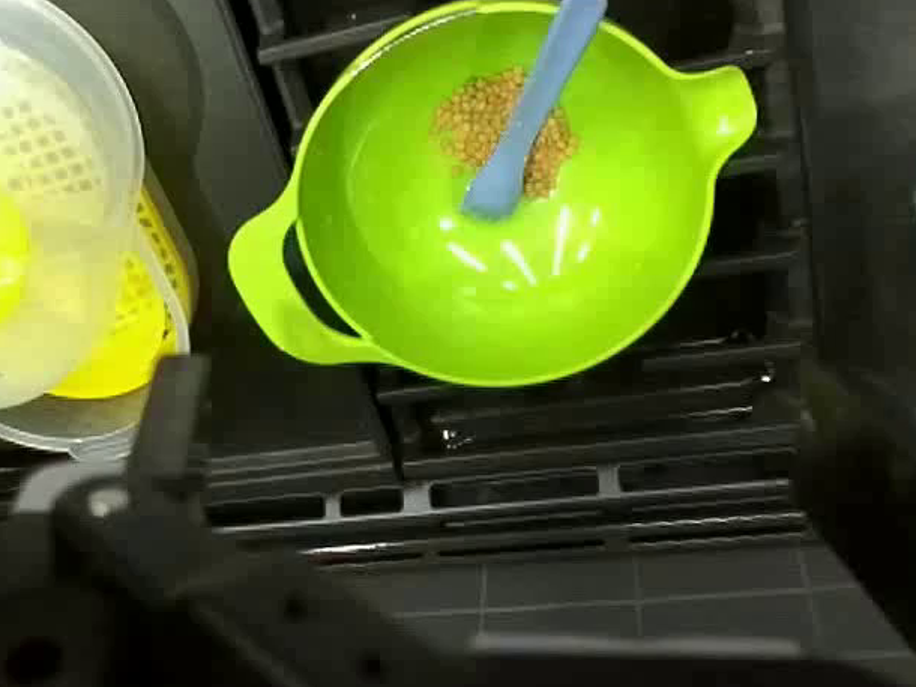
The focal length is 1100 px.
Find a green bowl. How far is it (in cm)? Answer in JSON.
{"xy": [623, 226], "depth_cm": 52.2}
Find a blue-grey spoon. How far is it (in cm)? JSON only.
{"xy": [539, 105], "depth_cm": 49.0}
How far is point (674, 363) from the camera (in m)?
0.630
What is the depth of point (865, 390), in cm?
14.6
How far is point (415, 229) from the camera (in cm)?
56.2
